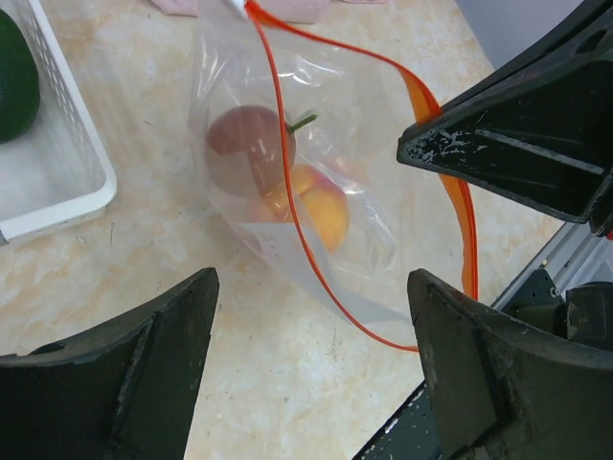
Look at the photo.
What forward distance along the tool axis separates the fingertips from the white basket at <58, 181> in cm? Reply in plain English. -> Ignoring sideways offset, the white basket at <58, 181> is ahead of the fingertips along the gripper's pointing direction by 13.0 cm.
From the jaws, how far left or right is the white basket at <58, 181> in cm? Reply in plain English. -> The left/right displacement of the white basket at <58, 181> relative to the tool tip is 19.8 cm left.
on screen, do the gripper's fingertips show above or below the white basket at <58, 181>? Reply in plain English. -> The gripper's fingertips appear below the white basket at <58, 181> in the photo.
